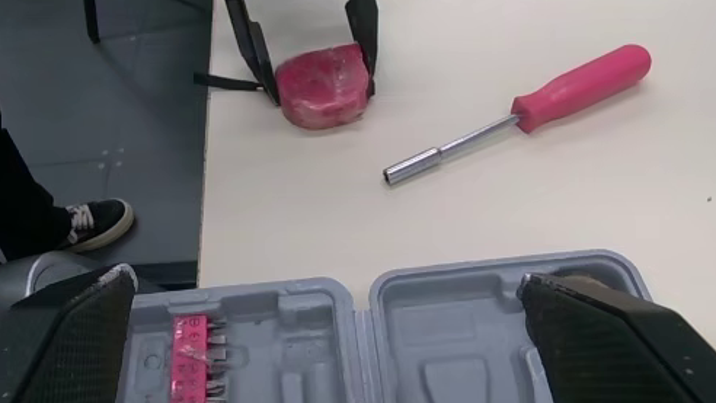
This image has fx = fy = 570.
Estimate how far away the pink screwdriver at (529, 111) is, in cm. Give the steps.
Actual size ≈ 16.6 cm
Opposite edges: (385, 180), (649, 55)
Size in the image = √((649 − 385)² + (180 − 55)²) = 292 px
Depth = focal length × actual size / size in the image = 570 × 16.6 / 292 = 32.4 cm
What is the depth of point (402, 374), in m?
0.251
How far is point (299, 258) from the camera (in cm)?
30.1
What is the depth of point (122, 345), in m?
0.093
